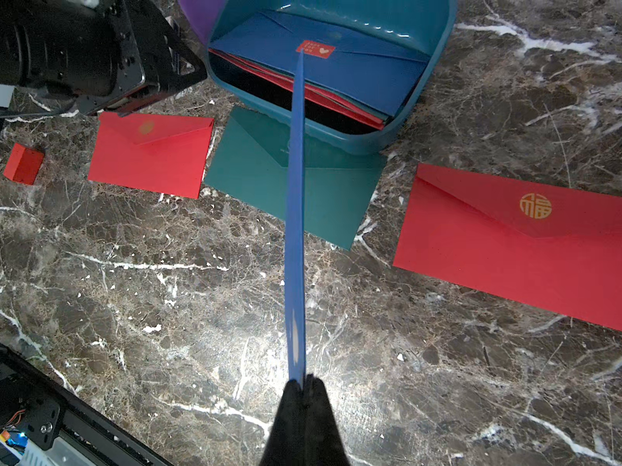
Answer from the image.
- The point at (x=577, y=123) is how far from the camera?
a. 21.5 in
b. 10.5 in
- b. 10.5 in
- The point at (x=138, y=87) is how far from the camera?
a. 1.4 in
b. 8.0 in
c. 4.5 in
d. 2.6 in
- b. 8.0 in
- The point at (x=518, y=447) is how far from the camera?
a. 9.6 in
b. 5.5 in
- a. 9.6 in
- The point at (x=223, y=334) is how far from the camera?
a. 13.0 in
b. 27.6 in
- a. 13.0 in
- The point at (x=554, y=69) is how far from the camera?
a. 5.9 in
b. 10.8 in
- b. 10.8 in
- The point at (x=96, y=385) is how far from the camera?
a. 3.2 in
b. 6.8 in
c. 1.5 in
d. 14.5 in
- d. 14.5 in
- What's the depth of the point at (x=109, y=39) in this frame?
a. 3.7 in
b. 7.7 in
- b. 7.7 in
